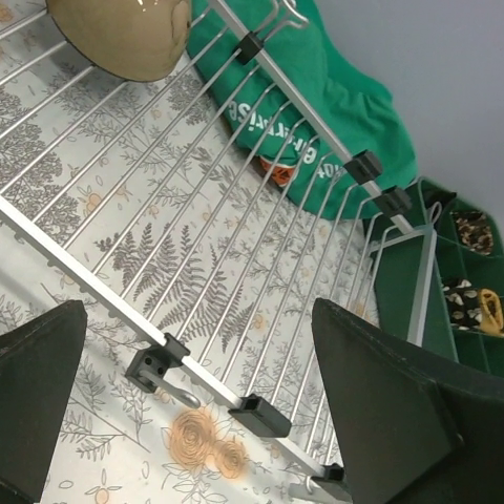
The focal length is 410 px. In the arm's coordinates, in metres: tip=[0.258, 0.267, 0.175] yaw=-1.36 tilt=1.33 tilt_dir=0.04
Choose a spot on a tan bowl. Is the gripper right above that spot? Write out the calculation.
Tan bowl: pixel (134, 39)
Spot straight below the gripper: (60, 363)
Error right in the picture ~ -0.006 m (measured parallel to the ground, though from here the point appears right of the landing spot)
Error up in the picture ~ 0.206 m
Picture right, in the arm's axes = (cos(yaw), sin(yaw)) = (cos(-1.36), sin(-1.36)) = (0.209, -0.978)
Picture up, in the arm's axes = (-sin(yaw), cos(yaw)) = (0.978, 0.209)
Move = error right * picture right + error up * picture up = -0.006 * (0.209, -0.978) + 0.206 * (0.978, 0.209) = (0.200, 0.049) m
Target = tip + move = (0.258, 0.267) + (0.200, 0.049) = (0.458, 0.316) m
Distance to move = sqrt(0.200**2 + 0.049**2) = 0.206 m
Lined up (within 0.02 m)? 0.206 >= 0.02, so no
